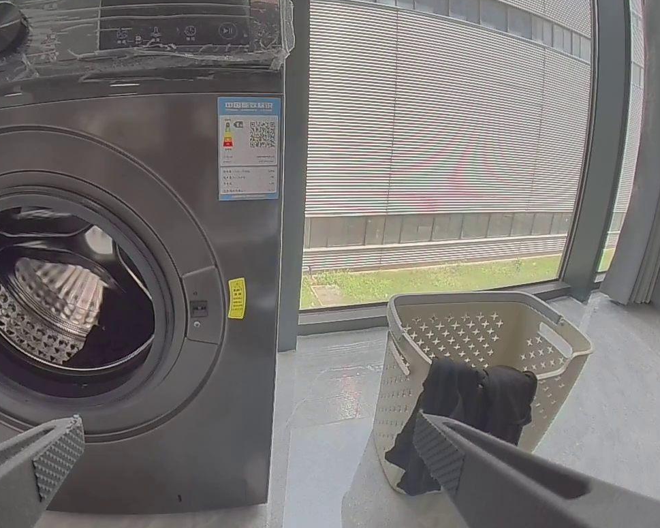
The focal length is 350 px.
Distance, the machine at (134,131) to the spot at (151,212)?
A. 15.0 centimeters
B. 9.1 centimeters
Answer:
B
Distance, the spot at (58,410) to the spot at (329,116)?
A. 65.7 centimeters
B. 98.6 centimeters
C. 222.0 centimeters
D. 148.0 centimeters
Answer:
B
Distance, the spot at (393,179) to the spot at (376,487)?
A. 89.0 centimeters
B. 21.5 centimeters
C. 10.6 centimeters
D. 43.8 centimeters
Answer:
A
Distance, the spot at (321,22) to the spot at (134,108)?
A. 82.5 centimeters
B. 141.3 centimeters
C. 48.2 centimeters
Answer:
A
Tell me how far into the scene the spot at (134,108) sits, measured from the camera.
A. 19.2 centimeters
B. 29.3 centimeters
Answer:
B
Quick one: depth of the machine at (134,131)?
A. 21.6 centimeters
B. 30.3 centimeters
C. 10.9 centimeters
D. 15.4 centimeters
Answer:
B
